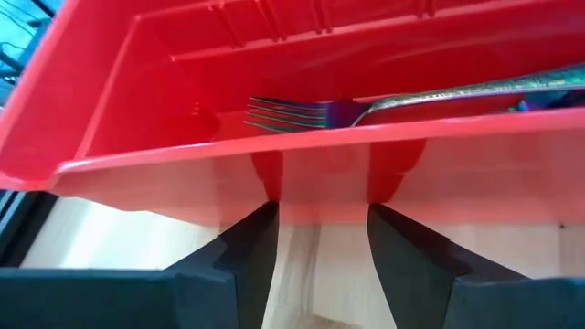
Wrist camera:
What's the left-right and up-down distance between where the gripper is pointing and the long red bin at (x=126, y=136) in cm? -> 9 left and 2 up
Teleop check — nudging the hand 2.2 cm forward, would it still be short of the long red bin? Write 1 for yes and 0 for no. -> 1
